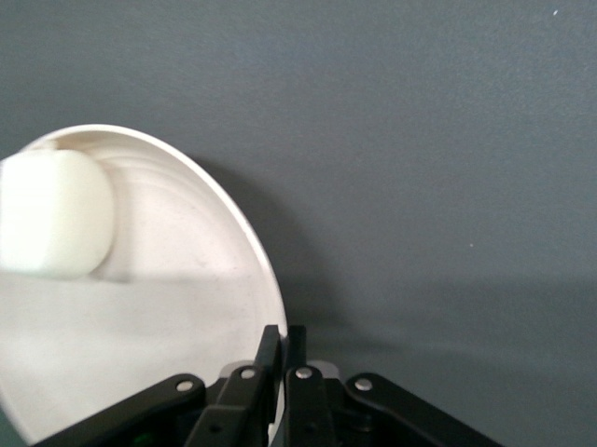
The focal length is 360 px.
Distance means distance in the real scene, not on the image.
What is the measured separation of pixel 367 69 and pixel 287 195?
7.3cm

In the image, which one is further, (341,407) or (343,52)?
(343,52)

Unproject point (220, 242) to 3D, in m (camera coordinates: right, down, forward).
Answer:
(-0.042, 0.009, 0.189)

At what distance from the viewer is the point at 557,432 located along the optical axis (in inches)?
7.13

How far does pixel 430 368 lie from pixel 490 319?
0.129ft

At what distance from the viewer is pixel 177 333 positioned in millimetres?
204

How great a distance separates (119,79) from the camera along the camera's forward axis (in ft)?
0.646

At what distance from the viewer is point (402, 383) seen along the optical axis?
0.191 m

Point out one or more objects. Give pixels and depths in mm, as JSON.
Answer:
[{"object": "bun", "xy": [51, 213], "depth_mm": 171}, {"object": "plate", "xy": [187, 307], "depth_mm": 201}]

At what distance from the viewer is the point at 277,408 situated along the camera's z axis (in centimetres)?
14.0

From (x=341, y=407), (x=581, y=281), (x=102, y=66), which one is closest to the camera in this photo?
(x=341, y=407)

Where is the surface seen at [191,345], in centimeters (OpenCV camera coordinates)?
(-6.1, 6.7, 20.1)

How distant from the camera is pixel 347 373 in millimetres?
196

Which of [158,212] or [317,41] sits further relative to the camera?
[158,212]

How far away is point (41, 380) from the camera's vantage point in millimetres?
209

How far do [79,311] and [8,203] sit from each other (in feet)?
0.255

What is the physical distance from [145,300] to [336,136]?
141mm

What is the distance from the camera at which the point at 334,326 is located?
7.63 inches
